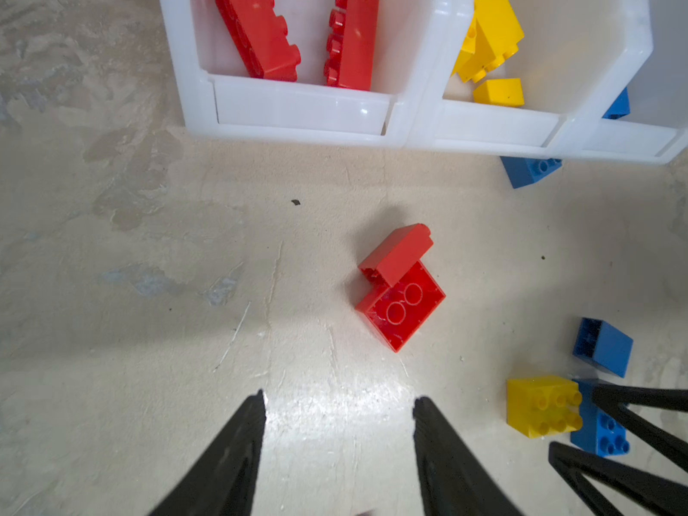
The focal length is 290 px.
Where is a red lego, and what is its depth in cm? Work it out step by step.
Position in the image: (350, 44)
Endpoints: (327, 41), (374, 45)
Apparent size = sqrt((374 - 327)^2 + (45 - 41)^2) = 47 px
Physical size ≈ 2.8 cm
Distance = focal length * physical size / apparent size = 290 * 2.8 / 47 = 17.3 cm
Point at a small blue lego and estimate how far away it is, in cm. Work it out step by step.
Position in the image: (602, 348)
Endpoints: (596, 367), (611, 325)
Apparent size = sqrt((611 - 596)^2 + (367 - 325)^2) = 45 px
Physical size ≈ 3.4 cm
Distance = focal length * physical size / apparent size = 290 * 3.4 / 45 = 21.9 cm
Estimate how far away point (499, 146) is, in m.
0.188
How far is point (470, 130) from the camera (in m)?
0.176
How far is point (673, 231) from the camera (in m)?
0.278
